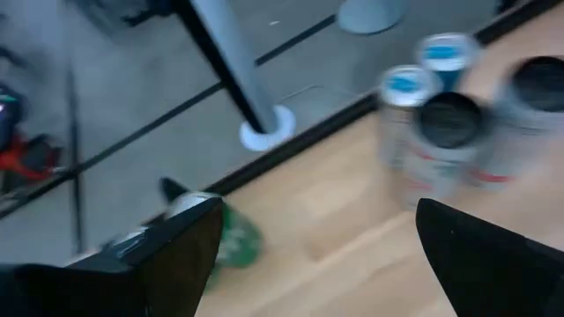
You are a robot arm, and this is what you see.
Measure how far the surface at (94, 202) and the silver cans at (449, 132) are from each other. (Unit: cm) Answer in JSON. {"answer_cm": 201.9}
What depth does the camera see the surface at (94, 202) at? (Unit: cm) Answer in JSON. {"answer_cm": 174.1}
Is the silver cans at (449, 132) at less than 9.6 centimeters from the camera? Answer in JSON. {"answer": false}
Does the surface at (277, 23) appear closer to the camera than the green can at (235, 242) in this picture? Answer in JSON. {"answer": false}
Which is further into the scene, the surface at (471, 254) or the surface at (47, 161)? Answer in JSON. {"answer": "surface at (47, 161)"}
